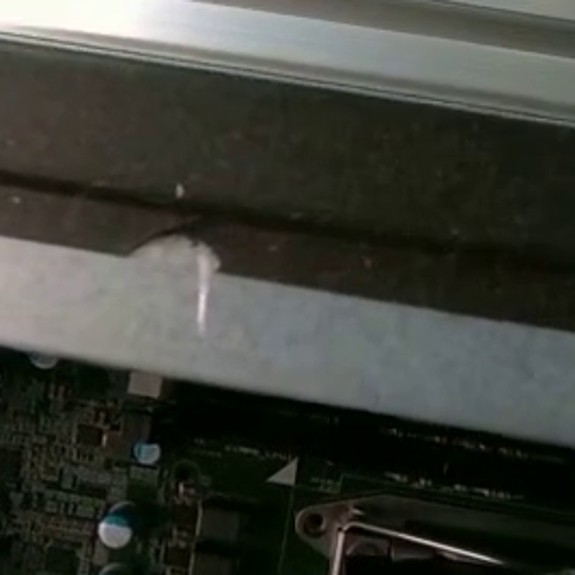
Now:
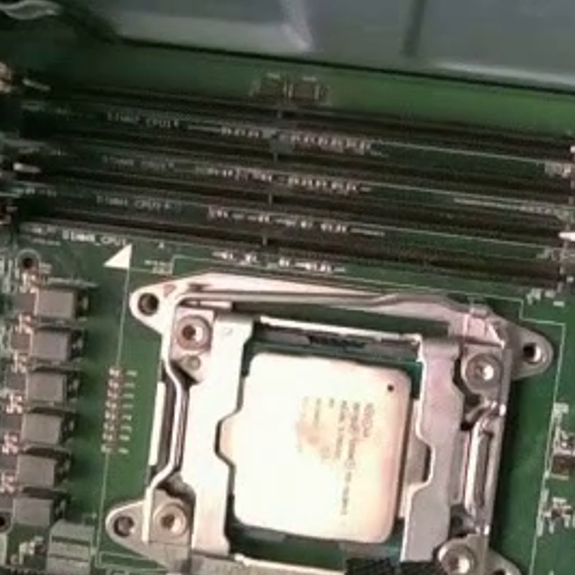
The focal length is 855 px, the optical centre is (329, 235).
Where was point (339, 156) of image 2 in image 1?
hidden
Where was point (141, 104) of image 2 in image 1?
hidden
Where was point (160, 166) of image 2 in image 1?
hidden
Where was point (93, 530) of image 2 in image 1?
out of view
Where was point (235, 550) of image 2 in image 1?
out of view
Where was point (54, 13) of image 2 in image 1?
hidden
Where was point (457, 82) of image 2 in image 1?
out of view
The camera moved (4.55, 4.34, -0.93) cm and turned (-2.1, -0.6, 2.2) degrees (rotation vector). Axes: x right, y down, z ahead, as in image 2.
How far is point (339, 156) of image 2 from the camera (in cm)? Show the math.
Same point in image 1: hidden, so can't triangulate
Estimated depth ≈ 20.6 cm
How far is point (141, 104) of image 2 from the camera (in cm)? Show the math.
Same point in image 1: hidden, so can't triangulate
Estimated depth ≈ 20.8 cm
